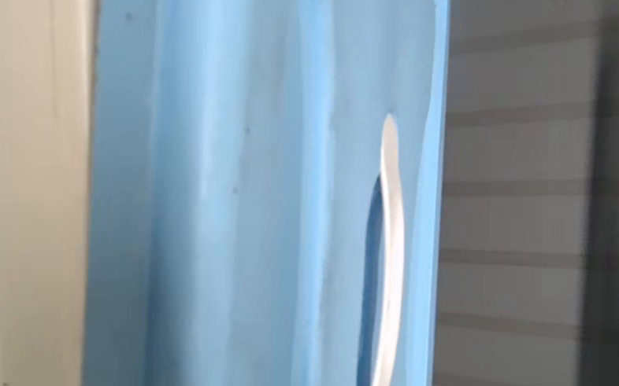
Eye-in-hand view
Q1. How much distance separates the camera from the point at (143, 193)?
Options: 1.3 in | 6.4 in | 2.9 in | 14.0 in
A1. 2.9 in

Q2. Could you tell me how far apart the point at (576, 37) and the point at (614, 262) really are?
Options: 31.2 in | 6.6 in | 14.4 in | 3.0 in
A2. 6.6 in

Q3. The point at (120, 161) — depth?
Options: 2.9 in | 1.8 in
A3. 2.9 in

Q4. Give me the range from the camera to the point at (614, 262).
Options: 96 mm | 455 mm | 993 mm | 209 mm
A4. 455 mm

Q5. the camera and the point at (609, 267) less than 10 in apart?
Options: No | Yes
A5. No

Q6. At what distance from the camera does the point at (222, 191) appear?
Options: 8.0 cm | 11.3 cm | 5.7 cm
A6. 8.0 cm

